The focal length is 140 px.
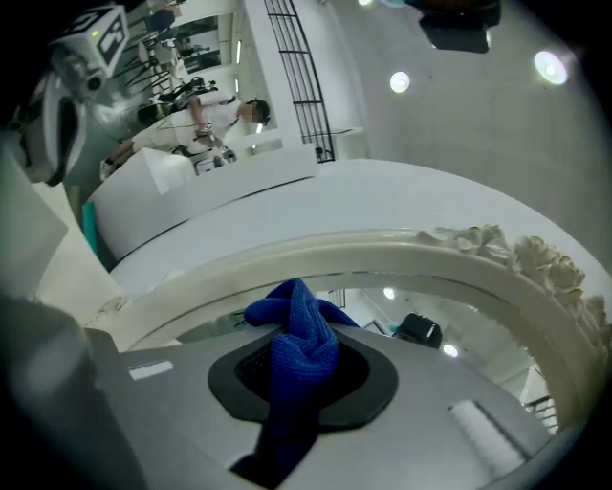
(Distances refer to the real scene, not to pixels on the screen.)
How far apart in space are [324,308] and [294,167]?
1.081 metres

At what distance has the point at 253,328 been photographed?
85 millimetres

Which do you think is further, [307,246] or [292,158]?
[292,158]

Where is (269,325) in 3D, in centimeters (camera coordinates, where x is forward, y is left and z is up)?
(9.2, 2.5, -5.4)

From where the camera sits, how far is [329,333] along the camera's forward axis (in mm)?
77

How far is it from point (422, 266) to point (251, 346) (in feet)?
0.537

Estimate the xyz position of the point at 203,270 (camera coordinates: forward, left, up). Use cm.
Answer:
(17.6, 14.2, -3.1)

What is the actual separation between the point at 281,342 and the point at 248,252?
0.454 feet

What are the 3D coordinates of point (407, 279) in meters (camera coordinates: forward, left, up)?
(0.140, -0.115, -0.035)

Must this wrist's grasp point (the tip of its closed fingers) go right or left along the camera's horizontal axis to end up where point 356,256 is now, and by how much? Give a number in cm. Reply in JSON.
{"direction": "right", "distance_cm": 6.1}

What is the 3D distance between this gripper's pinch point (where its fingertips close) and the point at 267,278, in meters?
0.079

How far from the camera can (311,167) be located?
39.94 inches

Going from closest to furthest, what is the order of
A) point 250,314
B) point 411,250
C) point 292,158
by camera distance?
point 250,314 → point 411,250 → point 292,158

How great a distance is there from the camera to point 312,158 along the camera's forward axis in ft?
3.245

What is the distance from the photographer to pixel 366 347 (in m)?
0.063

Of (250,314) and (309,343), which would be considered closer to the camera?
(309,343)

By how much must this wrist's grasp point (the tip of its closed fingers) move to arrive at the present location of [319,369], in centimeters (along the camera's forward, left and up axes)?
(-4.7, -1.4, -0.8)

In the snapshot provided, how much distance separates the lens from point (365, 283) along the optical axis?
0.538 feet

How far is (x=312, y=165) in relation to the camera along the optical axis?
3.310 feet

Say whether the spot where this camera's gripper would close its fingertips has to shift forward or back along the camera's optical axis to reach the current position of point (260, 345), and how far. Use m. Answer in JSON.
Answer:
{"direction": "back", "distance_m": 0.041}

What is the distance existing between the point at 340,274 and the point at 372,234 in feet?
0.190

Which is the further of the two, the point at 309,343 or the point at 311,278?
the point at 311,278

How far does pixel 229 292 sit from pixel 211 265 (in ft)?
0.155

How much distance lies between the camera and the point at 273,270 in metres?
0.168

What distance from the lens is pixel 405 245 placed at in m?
0.134

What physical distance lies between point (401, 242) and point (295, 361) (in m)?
0.146

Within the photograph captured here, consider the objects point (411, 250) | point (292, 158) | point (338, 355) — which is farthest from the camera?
point (292, 158)
